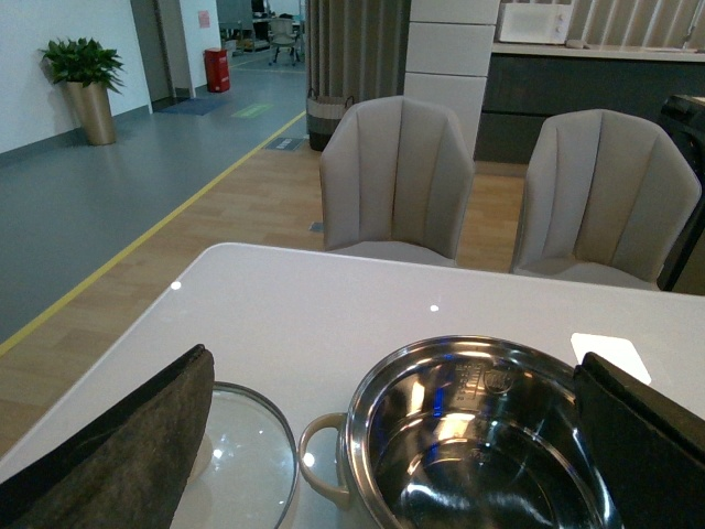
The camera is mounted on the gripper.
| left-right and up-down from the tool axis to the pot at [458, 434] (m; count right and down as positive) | (0.097, 0.286) |
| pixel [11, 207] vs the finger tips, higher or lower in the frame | higher |
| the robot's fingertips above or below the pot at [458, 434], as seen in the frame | above |
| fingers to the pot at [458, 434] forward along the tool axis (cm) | 21.5 |
